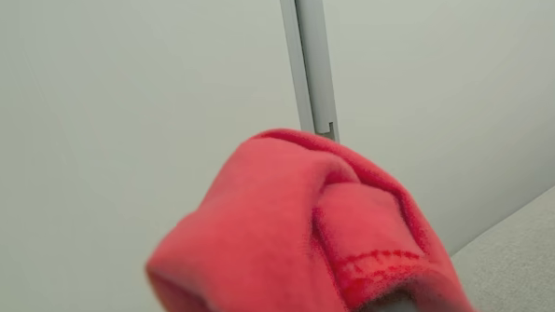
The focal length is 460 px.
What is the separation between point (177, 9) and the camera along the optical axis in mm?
609

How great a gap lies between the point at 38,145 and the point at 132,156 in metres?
0.100

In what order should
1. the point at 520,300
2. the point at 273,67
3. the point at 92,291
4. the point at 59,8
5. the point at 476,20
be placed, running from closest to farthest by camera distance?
the point at 520,300, the point at 59,8, the point at 92,291, the point at 273,67, the point at 476,20

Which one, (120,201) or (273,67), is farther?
(273,67)

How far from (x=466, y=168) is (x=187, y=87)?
67.4 cm

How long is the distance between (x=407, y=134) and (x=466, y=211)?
0.306 meters

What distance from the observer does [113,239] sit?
598mm

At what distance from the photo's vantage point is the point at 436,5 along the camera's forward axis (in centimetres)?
86.6

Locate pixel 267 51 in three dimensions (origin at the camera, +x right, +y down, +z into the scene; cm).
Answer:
(-1.1, -15.2, 68.6)

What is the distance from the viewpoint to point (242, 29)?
662 mm

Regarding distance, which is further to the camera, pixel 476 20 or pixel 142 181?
pixel 476 20

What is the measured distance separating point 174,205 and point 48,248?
0.151 m

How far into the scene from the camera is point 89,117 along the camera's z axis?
569 mm

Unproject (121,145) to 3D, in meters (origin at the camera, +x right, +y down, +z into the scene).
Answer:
(-0.184, -0.012, 0.591)

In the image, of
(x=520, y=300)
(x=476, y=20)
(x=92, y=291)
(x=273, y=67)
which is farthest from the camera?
(x=476, y=20)

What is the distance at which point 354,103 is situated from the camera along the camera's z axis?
0.791 m

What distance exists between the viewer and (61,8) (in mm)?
542

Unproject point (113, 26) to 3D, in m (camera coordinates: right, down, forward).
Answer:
(-0.184, -0.149, 0.571)

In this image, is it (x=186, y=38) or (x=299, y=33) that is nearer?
(x=186, y=38)

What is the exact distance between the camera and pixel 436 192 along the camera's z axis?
0.950 m

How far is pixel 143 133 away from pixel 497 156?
850 millimetres

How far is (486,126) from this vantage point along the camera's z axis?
3.353ft

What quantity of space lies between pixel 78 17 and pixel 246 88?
0.725ft
